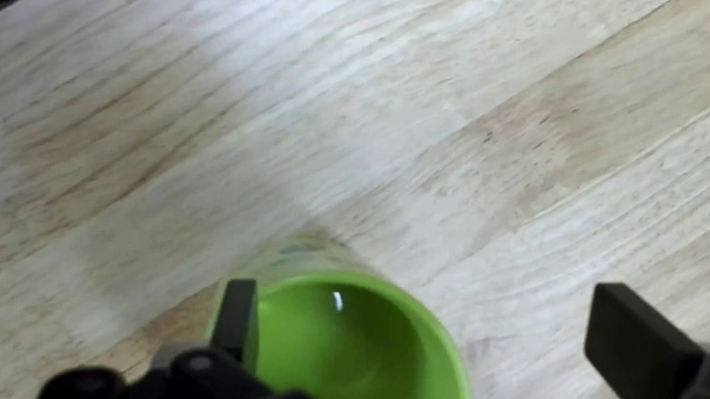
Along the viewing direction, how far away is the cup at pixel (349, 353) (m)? 0.269
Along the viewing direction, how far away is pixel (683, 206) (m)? 0.299
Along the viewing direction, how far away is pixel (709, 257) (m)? 0.303
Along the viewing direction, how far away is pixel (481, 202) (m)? 0.282
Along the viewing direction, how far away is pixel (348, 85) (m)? 0.268
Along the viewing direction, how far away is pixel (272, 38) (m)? 0.261
